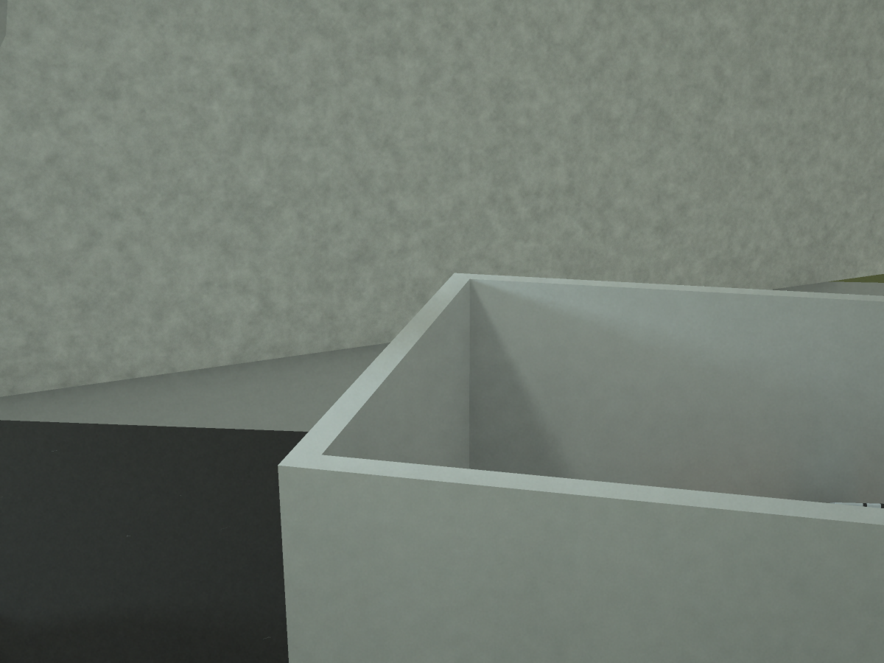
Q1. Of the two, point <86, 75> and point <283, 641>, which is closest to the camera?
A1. Point <283, 641> is the nearer one.

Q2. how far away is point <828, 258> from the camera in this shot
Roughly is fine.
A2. 17 feet, roughly.

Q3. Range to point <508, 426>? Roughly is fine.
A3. Maybe 2 feet.

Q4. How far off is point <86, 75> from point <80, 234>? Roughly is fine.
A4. About 2 feet.

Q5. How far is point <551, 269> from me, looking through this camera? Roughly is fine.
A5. 15 feet.

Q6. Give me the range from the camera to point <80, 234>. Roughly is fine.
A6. About 12 feet.

